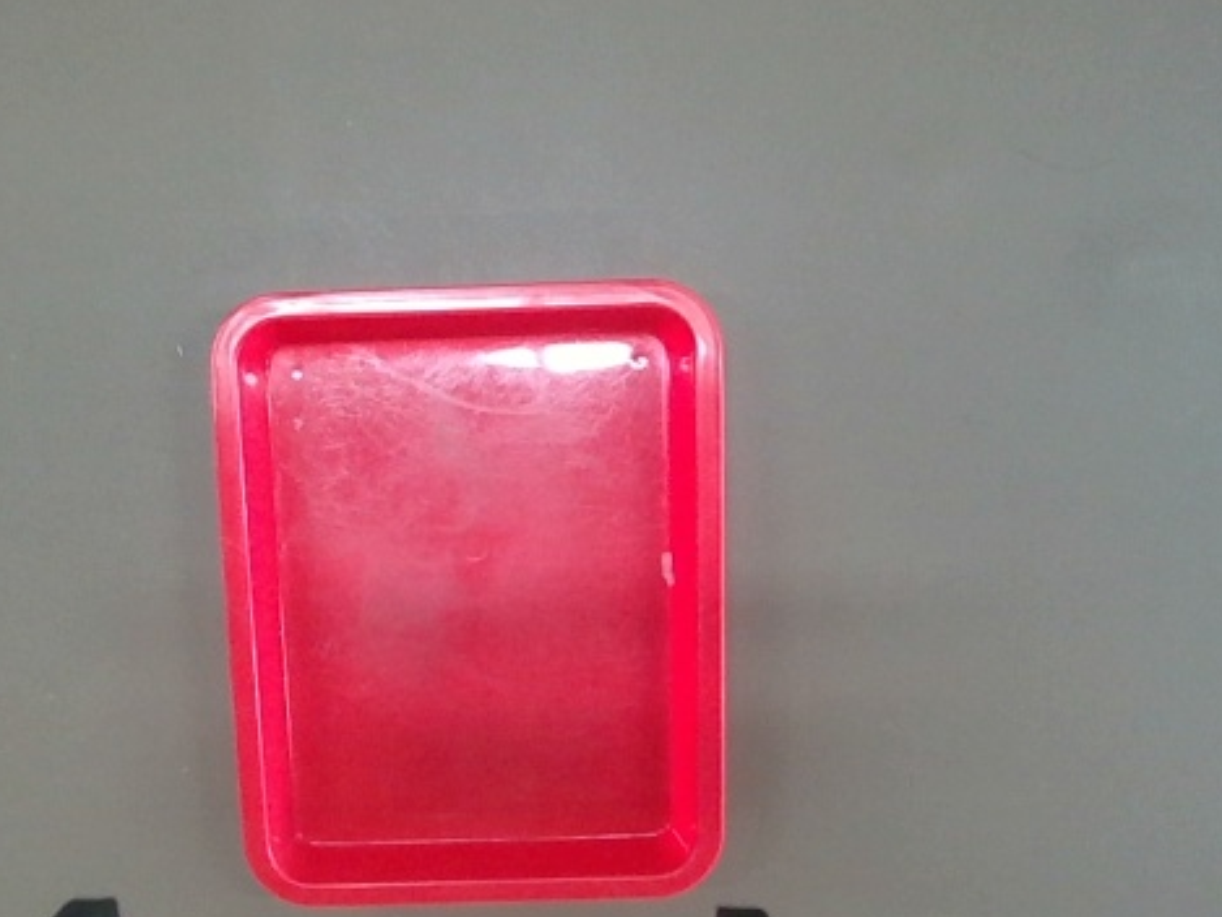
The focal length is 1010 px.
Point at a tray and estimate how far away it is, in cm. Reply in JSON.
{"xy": [472, 478], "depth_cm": 55.8}
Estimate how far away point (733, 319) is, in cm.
54.6
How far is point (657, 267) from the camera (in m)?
0.543
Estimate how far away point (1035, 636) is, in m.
0.566
